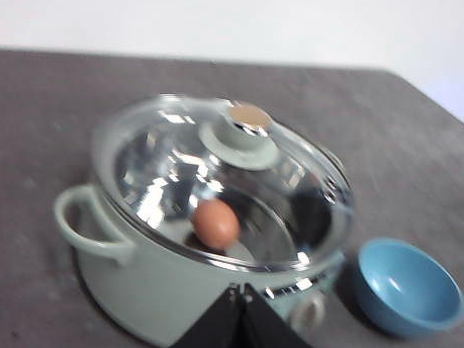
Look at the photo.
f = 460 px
remaining gripper advance to the brown egg seen at (214, 223)? [centimeters] Use a full sentence.

In the pointing direction, the distance still to close between the jaws and the brown egg seen at (214, 223) is 28.7 centimetres.

Which way should the end effector shift to line up with the brown egg seen at (214, 223), left or right? Use a full sentence.

The brown egg seen at (214, 223) lies to the gripper's left.

